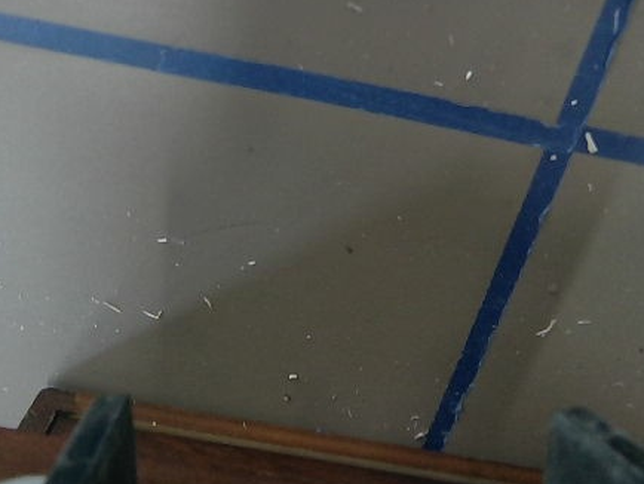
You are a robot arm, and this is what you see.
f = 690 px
From the lens, the point at (423, 232) is about 10.4 inches away.
The scene depth at the point at (21, 152) is 10.1 inches.
The range from the camera to the point at (361, 468) is 12.2 inches.
Measured from the camera, the point at (143, 248) is 10.9 inches away.
In this image, the depth of the point at (67, 67) is roughly 9.4 inches.
Between the point at (192, 281) and the point at (361, 468), the distance is 4.4 inches.
The distance between the lens and the point at (518, 404) is 12.1 inches.
